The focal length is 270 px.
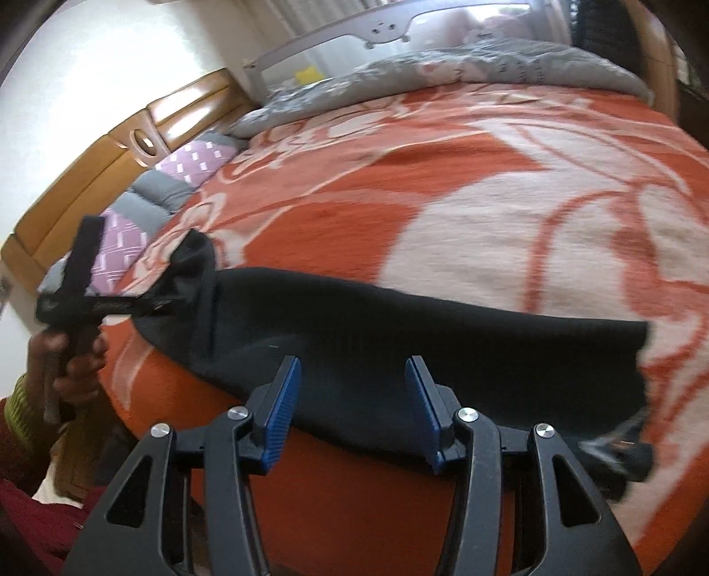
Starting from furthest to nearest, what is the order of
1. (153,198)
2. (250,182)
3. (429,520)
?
(153,198)
(250,182)
(429,520)

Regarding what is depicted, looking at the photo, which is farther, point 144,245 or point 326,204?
point 144,245

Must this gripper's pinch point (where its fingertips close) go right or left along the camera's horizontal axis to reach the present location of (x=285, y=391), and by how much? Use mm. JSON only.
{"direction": "left", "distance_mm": 25}

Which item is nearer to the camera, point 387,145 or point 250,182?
point 387,145

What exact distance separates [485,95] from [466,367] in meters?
0.739

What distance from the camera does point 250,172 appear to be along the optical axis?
2.473 feet

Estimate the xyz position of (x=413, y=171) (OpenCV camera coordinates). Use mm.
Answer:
(92, -183, 373)

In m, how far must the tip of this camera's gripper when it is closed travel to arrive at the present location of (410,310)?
0.080

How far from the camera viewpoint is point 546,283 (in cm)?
18.1

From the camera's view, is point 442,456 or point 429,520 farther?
point 429,520

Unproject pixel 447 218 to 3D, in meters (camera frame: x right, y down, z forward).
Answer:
(0.104, -0.082, 0.277)

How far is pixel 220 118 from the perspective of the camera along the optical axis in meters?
1.277

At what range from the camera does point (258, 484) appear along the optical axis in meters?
0.167

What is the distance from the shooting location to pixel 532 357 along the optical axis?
142 mm

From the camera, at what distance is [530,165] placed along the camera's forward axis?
0.925 feet

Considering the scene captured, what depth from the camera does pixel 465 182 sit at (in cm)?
30.9

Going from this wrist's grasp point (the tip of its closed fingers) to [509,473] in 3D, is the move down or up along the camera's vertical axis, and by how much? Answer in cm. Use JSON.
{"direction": "down", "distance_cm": 2.3}

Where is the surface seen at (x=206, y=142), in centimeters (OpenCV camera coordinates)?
(-74.2, -77.8, 110.1)

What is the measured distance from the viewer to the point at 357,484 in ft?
0.480

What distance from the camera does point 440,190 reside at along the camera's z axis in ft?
1.039

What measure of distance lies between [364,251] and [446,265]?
0.095m

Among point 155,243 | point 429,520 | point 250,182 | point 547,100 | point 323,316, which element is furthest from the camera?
point 155,243

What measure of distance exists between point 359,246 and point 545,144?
348 millimetres

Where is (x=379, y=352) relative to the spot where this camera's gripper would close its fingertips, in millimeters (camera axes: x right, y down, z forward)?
(19, 5, 61)

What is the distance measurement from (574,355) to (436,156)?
35.8cm

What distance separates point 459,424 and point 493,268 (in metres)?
0.178

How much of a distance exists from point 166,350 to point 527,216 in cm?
46.0
